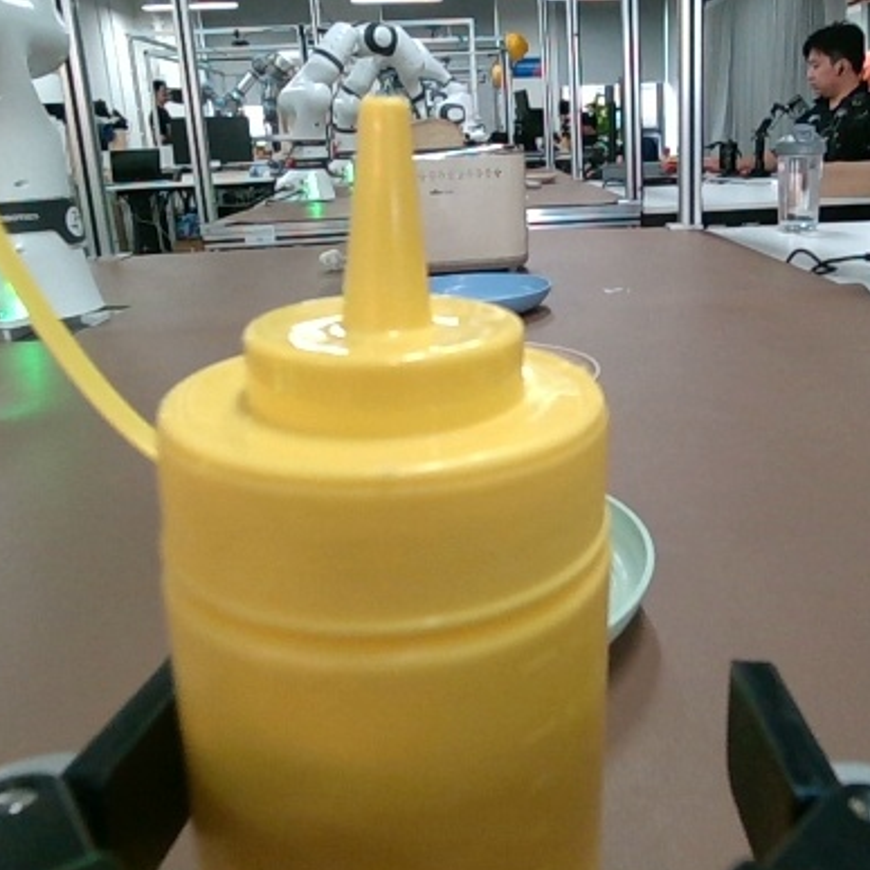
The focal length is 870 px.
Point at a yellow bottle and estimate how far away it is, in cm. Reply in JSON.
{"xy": [385, 479], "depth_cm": 9.2}
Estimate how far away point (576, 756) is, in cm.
11.4
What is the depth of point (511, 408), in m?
0.105
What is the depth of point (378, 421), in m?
0.096
